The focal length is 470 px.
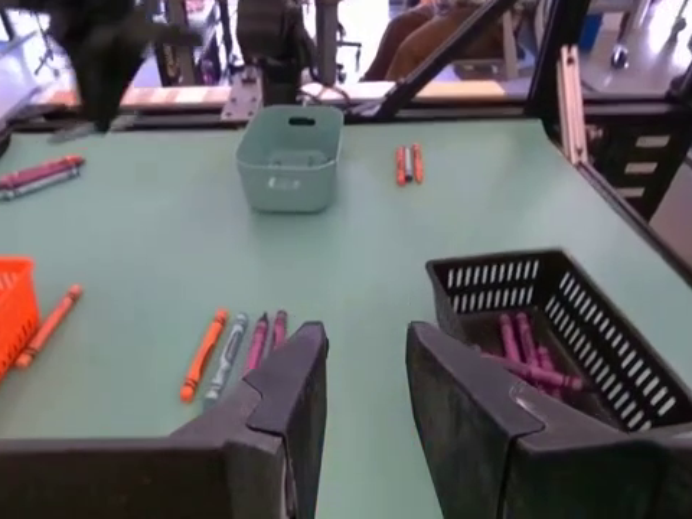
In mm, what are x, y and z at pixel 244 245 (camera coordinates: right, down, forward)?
(-98, -13, 443)

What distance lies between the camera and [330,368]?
1.096ft

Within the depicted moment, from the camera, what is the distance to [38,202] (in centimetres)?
48.8

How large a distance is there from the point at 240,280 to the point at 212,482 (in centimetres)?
37.9

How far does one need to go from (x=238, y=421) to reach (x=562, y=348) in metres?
0.345

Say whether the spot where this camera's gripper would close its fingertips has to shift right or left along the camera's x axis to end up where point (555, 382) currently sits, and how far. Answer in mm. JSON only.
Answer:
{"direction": "right", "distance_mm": 134}

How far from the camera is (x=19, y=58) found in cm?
288.5

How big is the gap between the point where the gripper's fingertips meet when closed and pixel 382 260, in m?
0.328

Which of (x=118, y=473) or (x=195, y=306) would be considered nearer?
(x=118, y=473)

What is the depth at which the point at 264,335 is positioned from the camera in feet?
1.156

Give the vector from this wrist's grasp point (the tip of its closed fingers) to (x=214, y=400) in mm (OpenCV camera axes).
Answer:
(-92, 73, 195)

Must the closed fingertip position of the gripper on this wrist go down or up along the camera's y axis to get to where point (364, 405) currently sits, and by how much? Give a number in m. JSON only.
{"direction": "down", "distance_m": 0.076}

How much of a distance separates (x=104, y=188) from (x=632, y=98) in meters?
0.731

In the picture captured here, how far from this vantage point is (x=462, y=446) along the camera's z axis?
0.244 feet

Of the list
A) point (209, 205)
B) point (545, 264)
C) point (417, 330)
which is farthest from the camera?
point (209, 205)

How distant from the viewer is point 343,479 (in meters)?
0.266

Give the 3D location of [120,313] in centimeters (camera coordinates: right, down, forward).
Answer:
(-18.3, 4.4, 36.7)

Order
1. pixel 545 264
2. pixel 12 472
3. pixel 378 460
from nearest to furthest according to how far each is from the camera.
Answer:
1. pixel 12 472
2. pixel 378 460
3. pixel 545 264

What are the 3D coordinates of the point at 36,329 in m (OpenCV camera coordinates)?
(-0.238, 0.054, 0.344)

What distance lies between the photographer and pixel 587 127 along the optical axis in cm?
66.8

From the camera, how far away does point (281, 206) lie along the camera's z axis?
48.2 centimetres

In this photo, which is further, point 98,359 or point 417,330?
point 98,359

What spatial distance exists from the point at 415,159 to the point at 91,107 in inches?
14.42

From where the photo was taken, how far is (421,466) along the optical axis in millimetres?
275

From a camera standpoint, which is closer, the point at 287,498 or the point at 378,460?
the point at 287,498

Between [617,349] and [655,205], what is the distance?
1.832 ft

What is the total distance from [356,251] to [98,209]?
278 mm
